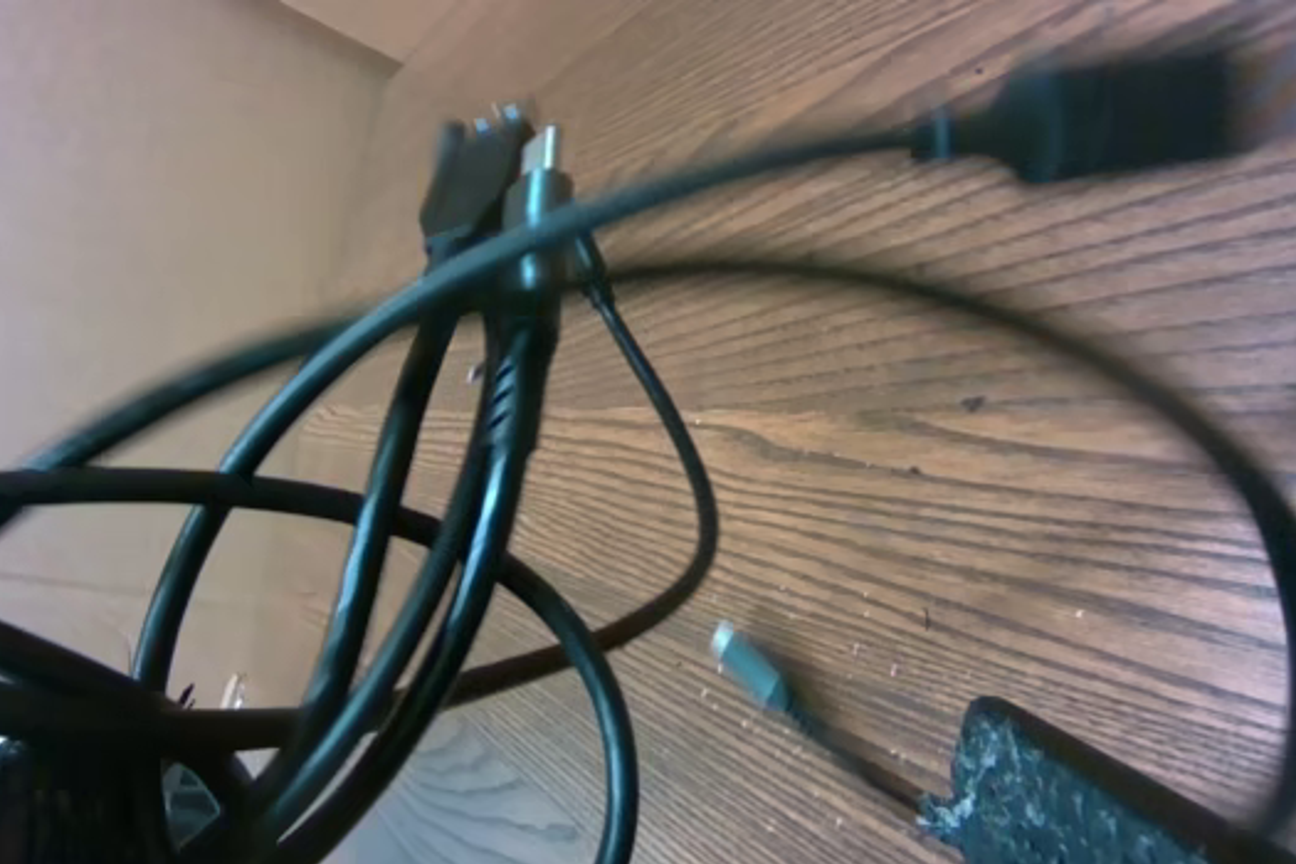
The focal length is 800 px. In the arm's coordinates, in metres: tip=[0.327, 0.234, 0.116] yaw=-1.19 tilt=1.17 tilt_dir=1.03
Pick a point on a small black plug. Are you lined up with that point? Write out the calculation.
Small black plug: pixel (1136, 112)
Going straight down, the gripper lands at: (1090, 755)
Gap right in the image ≈ 0.043 m
Gap up in the image ≈ 0.137 m
Image right, in the arm's axes = (cos(yaw), sin(yaw)) = (cos(-1.19), sin(-1.19)) = (0.372, -0.928)
Image up, in the arm's axes = (-sin(yaw), cos(yaw)) = (0.928, 0.372)
Move = gap right * image right + gap up * image up = 0.043 * (0.372, -0.928) + 0.137 * (0.928, 0.372) = (0.143, 0.011) m
Goal = tip + move = (0.327, 0.234) + (0.143, 0.011) = (0.470, 0.245) m
Distance to move = sqrt(0.143^2 + 0.011^2) = 0.143 m
Lined up (within 0.02 m)? 0.143 >= 0.02, so no
